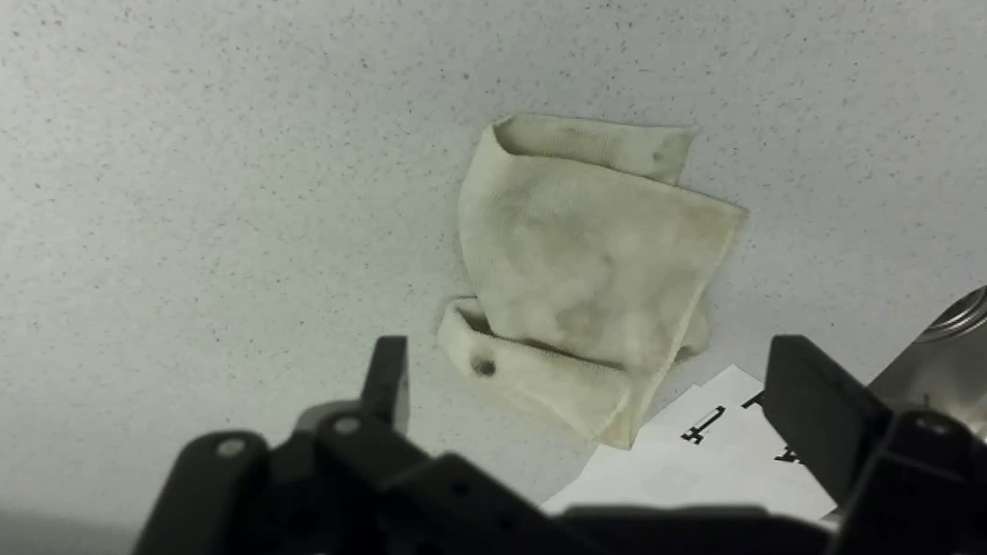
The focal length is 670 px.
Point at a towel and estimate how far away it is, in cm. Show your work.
Location: (595, 242)
Endpoints: (459, 229), (700, 302)
Size in pixels = √((700 − 459)² + (302 − 229)²) = 252 px
True size ≈ 15.0 cm
Distance from the camera = focal length × true size ÷ size in pixels = 670 × 15.0 ÷ 252 = 39.9 cm
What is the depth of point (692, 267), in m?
0.38
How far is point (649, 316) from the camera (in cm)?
39.0
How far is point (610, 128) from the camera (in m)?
0.34
